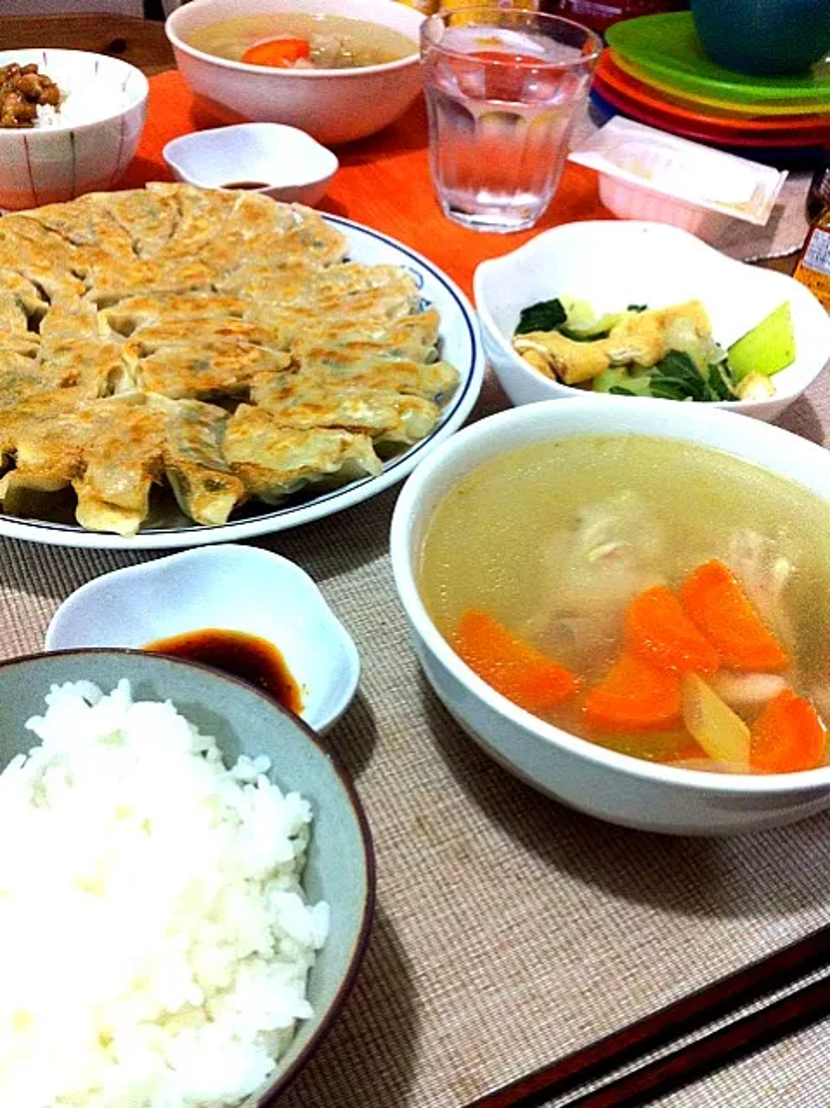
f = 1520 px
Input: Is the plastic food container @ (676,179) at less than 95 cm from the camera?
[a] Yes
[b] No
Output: a
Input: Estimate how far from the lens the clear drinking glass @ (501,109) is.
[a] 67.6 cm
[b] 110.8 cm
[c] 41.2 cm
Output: a
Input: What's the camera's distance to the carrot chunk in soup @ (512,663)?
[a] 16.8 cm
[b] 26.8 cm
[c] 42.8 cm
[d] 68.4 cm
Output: c
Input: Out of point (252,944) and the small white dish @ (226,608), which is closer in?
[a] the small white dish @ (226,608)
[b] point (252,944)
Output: b
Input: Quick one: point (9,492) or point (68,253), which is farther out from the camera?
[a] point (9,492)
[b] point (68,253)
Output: b
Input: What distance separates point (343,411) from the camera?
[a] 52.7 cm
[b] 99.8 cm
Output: a
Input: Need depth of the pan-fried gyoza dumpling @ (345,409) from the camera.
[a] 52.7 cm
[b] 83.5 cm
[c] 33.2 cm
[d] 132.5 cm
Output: a
